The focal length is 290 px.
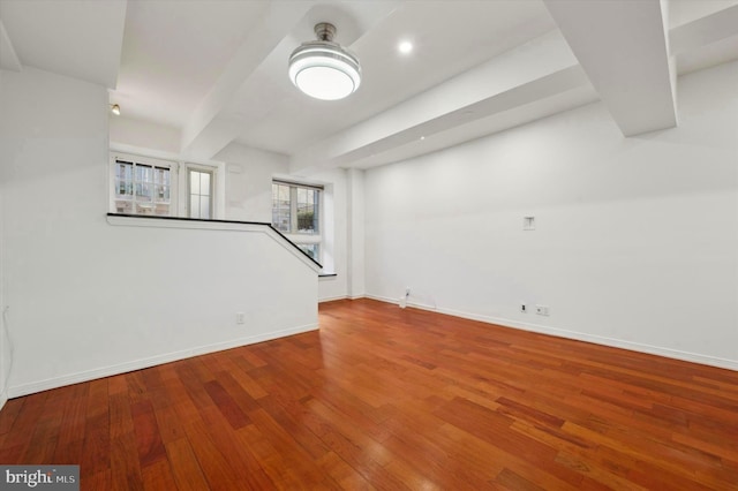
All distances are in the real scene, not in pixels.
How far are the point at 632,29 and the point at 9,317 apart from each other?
4.64m

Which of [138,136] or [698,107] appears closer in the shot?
[698,107]

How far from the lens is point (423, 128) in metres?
3.45

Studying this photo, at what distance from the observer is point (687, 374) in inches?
103

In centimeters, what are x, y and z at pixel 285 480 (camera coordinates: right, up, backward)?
(-42, -117, -143)

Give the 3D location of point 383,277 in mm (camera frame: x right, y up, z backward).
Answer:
(313, -689, -6227)

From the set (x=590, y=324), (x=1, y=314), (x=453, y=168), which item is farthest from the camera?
(x=453, y=168)

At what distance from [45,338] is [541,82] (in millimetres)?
4681

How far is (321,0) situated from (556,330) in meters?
4.29

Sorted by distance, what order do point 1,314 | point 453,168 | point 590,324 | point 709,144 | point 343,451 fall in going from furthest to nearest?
point 453,168
point 590,324
point 709,144
point 1,314
point 343,451

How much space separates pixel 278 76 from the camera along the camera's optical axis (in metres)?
2.59

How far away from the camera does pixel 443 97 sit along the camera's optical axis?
310 centimetres

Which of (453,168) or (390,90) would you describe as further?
(453,168)

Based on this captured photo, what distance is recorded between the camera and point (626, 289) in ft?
10.7

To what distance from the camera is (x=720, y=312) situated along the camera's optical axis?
2.78 metres

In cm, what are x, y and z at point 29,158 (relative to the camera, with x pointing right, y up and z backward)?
(-276, 71, -233)

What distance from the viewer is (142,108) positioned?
3.78m

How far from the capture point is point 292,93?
3.25 metres

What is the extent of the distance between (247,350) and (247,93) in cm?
272

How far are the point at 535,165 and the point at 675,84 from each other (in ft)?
4.86

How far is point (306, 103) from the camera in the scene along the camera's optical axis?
11.8ft

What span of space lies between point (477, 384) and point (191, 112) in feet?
15.4

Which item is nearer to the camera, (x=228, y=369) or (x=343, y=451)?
(x=343, y=451)
